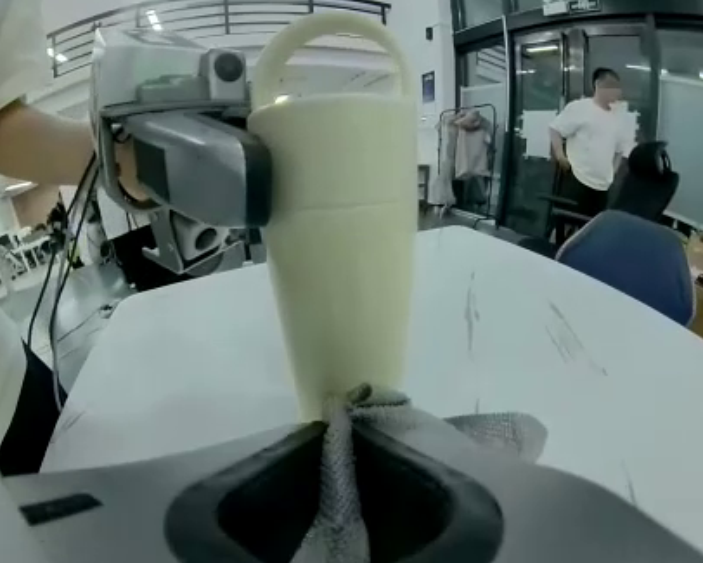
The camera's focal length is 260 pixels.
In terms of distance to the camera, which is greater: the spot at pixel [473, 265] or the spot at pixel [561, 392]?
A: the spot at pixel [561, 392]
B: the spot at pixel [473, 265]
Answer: B
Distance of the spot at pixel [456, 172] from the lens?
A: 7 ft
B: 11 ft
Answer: B
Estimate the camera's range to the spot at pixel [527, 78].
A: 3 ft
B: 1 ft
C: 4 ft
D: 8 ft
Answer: D
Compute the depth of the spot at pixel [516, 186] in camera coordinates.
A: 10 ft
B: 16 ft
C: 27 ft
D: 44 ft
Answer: A
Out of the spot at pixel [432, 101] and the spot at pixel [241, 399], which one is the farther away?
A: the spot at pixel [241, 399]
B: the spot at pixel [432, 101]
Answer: B
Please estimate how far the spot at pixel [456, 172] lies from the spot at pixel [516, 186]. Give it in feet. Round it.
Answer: 3 ft
